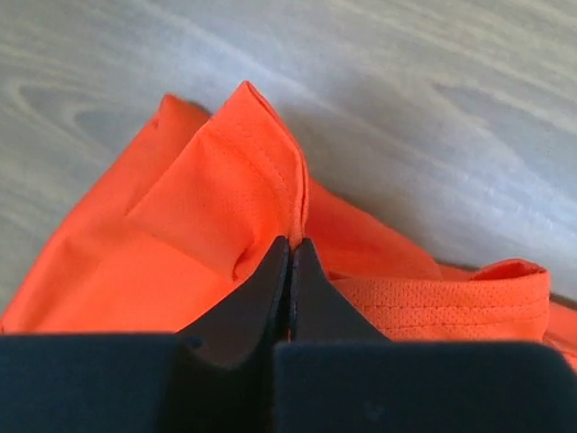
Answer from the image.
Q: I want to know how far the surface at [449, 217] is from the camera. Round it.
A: Approx. 0.22 m
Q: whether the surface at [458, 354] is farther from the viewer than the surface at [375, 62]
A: No
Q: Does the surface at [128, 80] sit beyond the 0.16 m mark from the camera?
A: Yes
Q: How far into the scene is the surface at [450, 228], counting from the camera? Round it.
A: Approx. 0.22 m
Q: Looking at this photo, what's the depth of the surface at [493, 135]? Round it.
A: Approx. 0.21 m
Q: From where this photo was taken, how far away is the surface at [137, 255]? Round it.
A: Approx. 0.23 m
